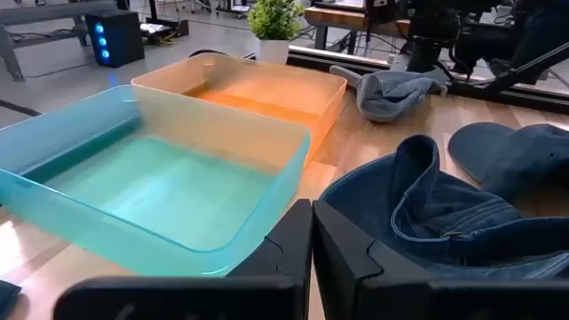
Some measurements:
Which has the larger distance to the camera, pixel column 207, row 25 or pixel column 563, row 227?
pixel column 207, row 25
Next, the distance between pixel column 207, row 25 and pixel column 506, row 112. (Unit: cm) Leave out the unit.
538.6
how far away is pixel column 506, row 112 from the camera in this shot
(Unit: cm) Leave out the unit.
58.0
Can you tell how much farther the camera is from pixel column 389, row 14 than from pixel column 74, row 237? (Unit: cm) Leave out the unit.
26.1
Which is the more faraway one, pixel column 302, row 73 or pixel column 105, row 29?
pixel column 105, row 29
If I drew a straight line from pixel column 302, row 73 to pixel column 563, row 227, how long would it be? (Unit: cm) Leave out the unit.
37.6
What is the true 3D distance from pixel column 74, row 237 to pixel column 105, row 29? (Unit: cm) Leave out the unit.
346.0
